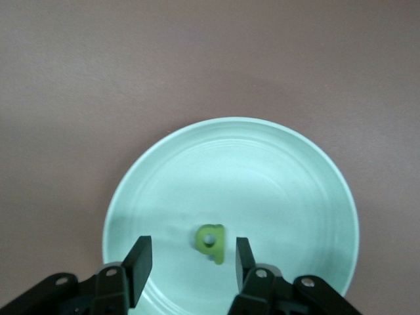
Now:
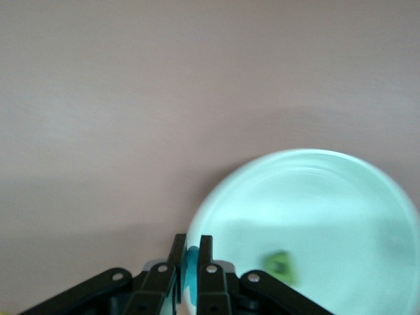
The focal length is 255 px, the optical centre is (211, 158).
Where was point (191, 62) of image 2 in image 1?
out of view
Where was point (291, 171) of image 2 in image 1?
[247, 141]
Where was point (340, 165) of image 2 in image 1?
[298, 149]
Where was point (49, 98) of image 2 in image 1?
out of view
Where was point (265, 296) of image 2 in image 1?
on the gripper
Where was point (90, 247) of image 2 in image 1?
[12, 159]
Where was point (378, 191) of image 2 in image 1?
[329, 187]
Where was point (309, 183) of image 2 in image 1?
[263, 160]
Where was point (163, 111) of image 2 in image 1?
[133, 38]
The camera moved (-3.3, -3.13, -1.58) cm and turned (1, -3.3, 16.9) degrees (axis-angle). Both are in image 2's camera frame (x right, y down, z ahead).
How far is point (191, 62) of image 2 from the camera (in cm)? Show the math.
Match in image 1: out of view, so can't triangulate
Depth ~ 22.4 cm
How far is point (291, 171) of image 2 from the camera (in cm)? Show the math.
Match in image 1: (247, 141)
Lens distortion: small
Corrected for the turn = (247, 141) rotated by (-1, 3.3, -16.9) degrees = (256, 133)
Parallax in y = 133 - 171 = -38 px
Pixels from centre = 133 - 158 = -25 px
Depth = (focal length * move down - pixels from centre * move ahead) / parallax = (255 * (-3.13) - (-25) * (-1.58)) / (-38) = (-798.15 - 39.5) / (-38) = -837.65 / (-38) = 22.0 cm
